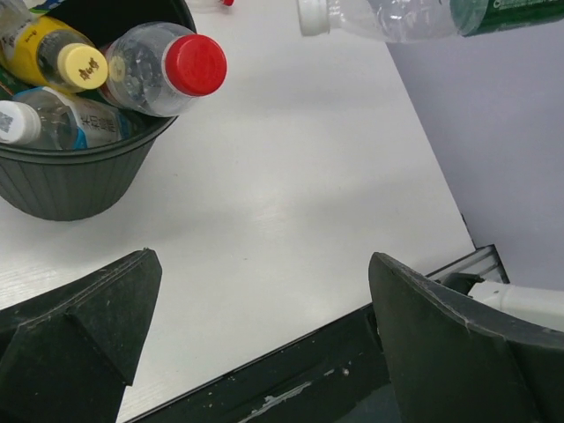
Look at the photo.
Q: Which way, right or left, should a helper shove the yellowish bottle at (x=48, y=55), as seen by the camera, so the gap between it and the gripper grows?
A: Left
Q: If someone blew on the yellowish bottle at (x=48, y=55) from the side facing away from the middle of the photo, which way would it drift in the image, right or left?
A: Right
